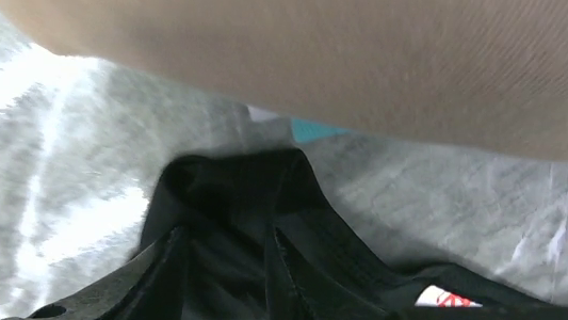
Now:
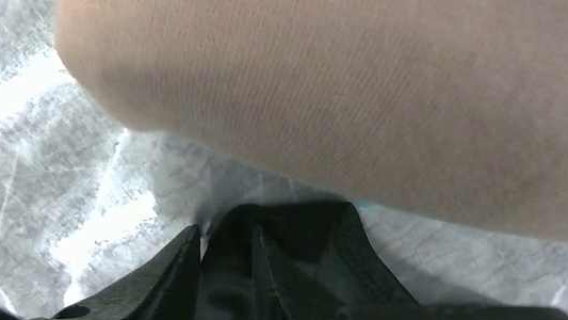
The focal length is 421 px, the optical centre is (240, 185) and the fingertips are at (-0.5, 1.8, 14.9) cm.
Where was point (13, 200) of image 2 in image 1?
out of view
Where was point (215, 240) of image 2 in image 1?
[158, 194]
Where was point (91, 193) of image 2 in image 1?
[35, 144]
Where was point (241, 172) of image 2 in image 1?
[188, 119]
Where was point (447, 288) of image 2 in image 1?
[406, 243]
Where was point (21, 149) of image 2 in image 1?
out of view
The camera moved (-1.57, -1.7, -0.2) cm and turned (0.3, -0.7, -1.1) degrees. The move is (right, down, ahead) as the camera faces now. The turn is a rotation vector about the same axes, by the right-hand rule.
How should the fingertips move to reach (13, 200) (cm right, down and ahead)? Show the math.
Same point in image 1: out of view, so can't triangulate
Estimated depth ≈ 14.3 cm
Right of the camera = (x − centre x) × depth / focal length = (13 − 240) × 14.3 / 421 = -7.7 cm
Down from the camera = (y − centre y) × depth / focal length = (200 − 185) × 14.3 / 421 = 0.5 cm
From the fingertips = (right, down, depth) − fingertips = (-7.7, 0.5, 14.3) − (-0.5, 1.8, 14.9) = (-7.2, -1.3, -0.6) cm
Between the fingers? no
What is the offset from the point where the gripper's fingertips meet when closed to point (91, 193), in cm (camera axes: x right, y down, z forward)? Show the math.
Same point in image 1: (35, 144)
Lens distortion: small
With the camera's turn undone = (35, 144) rotated by (-0.3, 0.7, 1.1) degrees = (42, 143)
Shift in y = 143 − 193 = -50 px
Pixels from centre = 143 − 185 = -42 px
Depth = (focal length × move down − pixels from centre × move ahead) / shift = (421 × (-1.7) − (-42) × (-0.2)) / (-50) = (-715.7 − 8.4) / (-50) = -724.1 / (-50) = 14.5 cm
Right of the camera = (x − centre x) × depth / focal length = (91 − 240) × 14.5 / 421 = -5.1 cm
Down from the camera = (y − centre y) × depth / focal length = (193 − 185) × 14.5 / 421 = 0.3 cm
From the fingertips = (right, down, depth) − fingertips = (-5.1, 0.3, 14.5) − (-0.5, 1.8, 14.9) = (-4.6, -1.5, -0.4) cm
Between the fingers? maybe
